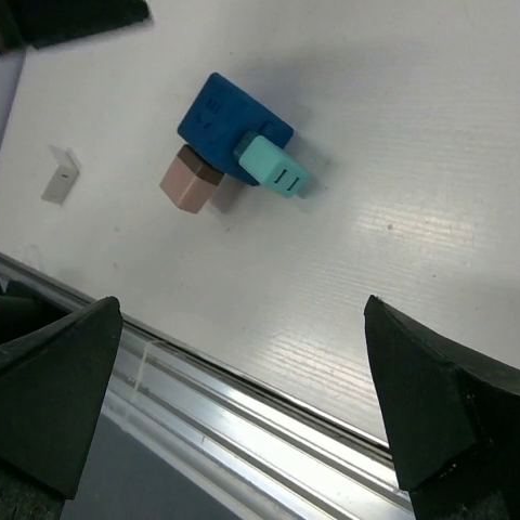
Q1. Horizontally in the frame, is the teal plug seen at (272, 167) to the right or left of the hand?
A1. Right

Q2. Could you work out how the teal plug seen at (272, 167) must move to reach the cube seen at (232, 124), in terms of the camera's left/right, up/down and forward/back?
A2. 2.9 centimetres left; 3.6 centimetres up; 1.7 centimetres forward

Q3. Getting the pink plug seen at (189, 183) to the teal plug seen at (272, 167) means moving it which way on screen, right or left?
A3. Right

